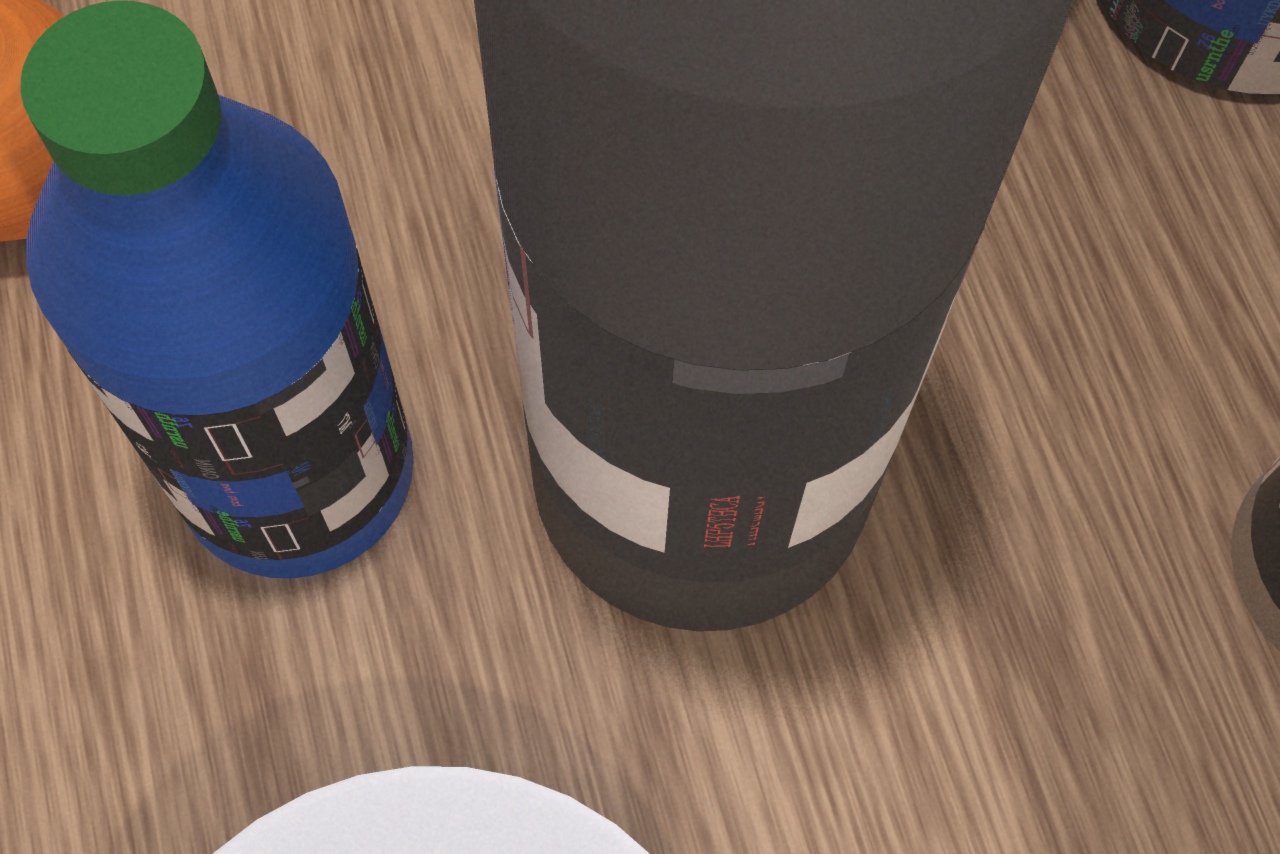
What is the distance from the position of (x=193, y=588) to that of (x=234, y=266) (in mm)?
144

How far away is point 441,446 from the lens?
1.458 feet

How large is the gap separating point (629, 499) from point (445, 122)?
17.3cm

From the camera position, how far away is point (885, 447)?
14.00 inches

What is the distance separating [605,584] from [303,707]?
3.13 inches

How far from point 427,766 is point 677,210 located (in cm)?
21.3

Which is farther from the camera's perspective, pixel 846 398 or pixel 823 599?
pixel 823 599

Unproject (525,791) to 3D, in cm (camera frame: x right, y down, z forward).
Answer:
(-2.6, 8.4, 39.4)

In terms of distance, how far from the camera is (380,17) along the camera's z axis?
1.628 feet

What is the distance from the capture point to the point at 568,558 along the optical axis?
424 mm

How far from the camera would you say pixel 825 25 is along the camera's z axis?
0.205 meters

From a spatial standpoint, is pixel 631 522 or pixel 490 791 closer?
pixel 631 522

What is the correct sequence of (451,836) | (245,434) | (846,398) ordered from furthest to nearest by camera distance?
(451,836), (245,434), (846,398)

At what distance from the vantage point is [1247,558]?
1.392ft

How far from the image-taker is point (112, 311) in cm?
31.0

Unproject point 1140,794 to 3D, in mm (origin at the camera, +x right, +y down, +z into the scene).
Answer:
(120, 88, 412)

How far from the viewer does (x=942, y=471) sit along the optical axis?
444 millimetres

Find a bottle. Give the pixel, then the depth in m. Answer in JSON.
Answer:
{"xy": [212, 295], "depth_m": 0.309}
